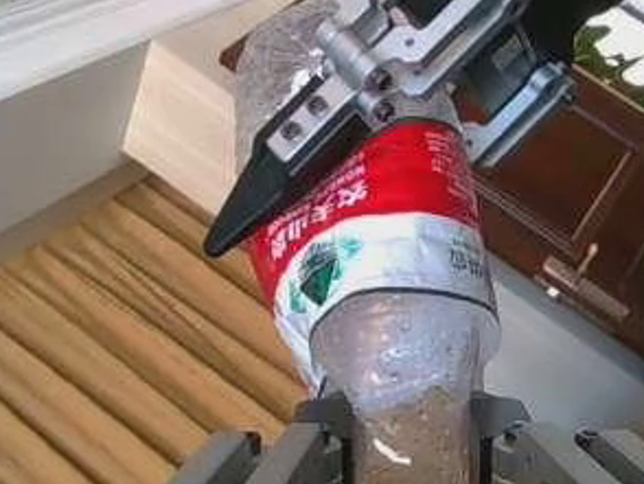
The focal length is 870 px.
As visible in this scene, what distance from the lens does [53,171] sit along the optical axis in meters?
2.537

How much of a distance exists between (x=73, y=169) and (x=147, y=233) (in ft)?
1.853

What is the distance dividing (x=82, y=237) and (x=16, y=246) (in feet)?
0.807

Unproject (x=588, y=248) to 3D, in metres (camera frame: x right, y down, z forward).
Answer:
(0.689, 0.017, 2.202)

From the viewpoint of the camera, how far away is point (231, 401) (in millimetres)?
2745

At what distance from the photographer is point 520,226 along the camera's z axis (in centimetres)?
221.3

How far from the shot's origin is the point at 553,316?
2.208 m

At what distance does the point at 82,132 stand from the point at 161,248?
2.276 feet

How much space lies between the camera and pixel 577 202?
230.3 centimetres

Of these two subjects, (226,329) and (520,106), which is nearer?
(520,106)

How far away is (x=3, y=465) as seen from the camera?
7.763 ft

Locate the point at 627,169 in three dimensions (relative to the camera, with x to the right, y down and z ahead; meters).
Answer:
(0.879, -0.208, 2.435)

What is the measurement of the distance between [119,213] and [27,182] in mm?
714

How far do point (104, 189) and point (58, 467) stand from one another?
3.573 feet

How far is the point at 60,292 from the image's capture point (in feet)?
9.290

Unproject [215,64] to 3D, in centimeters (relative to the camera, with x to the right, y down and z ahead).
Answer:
(-30.4, -51.3, 249.5)

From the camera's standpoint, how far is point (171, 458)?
2.525 m

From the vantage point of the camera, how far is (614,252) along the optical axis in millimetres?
2219

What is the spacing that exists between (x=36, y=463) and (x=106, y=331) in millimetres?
504
